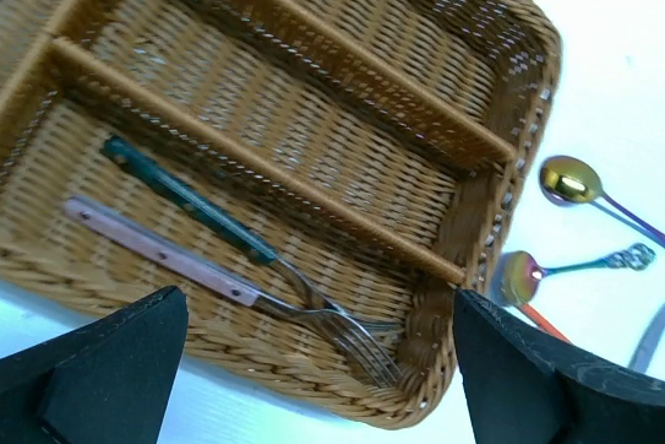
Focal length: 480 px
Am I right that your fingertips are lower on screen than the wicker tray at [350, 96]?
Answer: yes
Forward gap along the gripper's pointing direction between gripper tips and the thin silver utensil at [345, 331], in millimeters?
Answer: 70 mm
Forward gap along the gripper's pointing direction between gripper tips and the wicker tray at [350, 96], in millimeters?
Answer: 199 mm
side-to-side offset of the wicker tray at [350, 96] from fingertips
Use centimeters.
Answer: right 1.5 cm
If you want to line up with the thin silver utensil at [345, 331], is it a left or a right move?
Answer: right
